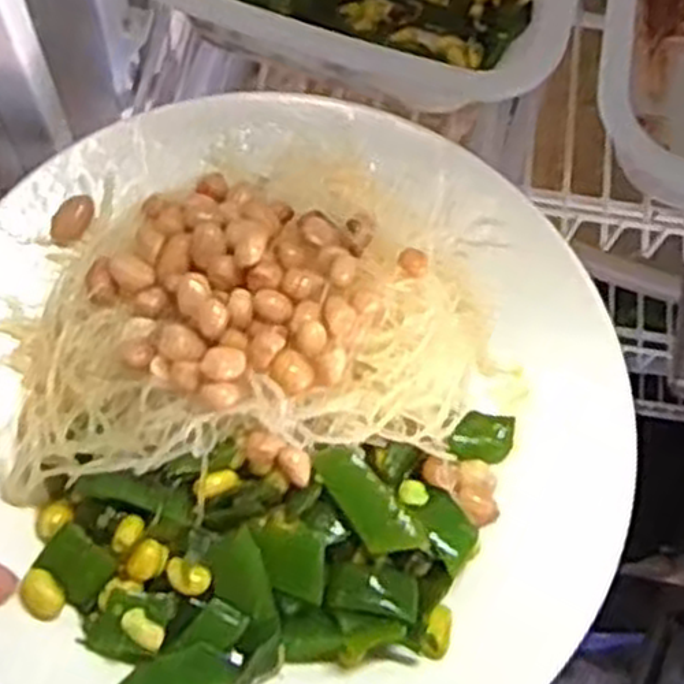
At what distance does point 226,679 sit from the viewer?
0.32m

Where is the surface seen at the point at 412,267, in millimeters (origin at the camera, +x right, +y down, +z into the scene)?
(24, -26, 349)

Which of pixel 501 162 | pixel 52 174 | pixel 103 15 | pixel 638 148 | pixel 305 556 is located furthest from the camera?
pixel 501 162

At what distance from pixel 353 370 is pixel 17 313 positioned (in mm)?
124

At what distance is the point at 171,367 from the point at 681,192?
287 millimetres

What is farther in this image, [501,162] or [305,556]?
[501,162]

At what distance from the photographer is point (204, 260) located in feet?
1.13

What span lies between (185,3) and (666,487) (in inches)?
33.27

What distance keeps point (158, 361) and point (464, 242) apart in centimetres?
12.8

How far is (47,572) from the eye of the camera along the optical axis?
1.067 ft

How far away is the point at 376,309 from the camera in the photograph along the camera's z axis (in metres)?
0.34

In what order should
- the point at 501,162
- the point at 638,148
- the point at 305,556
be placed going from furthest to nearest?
the point at 501,162 → the point at 638,148 → the point at 305,556

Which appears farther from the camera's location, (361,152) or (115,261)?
(361,152)

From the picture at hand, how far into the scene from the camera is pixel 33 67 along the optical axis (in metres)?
0.36

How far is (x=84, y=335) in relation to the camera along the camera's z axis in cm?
34.5

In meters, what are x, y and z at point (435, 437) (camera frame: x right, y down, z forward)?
(0.031, 0.032, 0.339)

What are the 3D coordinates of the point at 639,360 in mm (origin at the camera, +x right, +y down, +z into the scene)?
(198, 12, 676)

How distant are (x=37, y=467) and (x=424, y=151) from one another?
0.18m

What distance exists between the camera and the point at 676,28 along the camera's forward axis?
52.5 cm

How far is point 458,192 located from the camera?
38.3cm

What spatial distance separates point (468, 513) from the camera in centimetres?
34.5

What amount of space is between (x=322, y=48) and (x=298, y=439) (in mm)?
220

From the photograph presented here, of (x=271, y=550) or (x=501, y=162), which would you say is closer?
(x=271, y=550)
